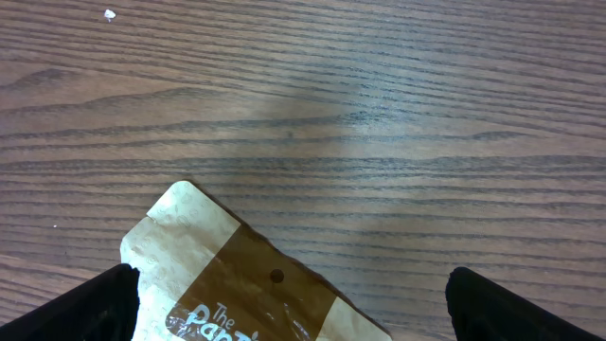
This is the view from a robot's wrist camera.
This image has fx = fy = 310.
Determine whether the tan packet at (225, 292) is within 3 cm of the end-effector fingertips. nope
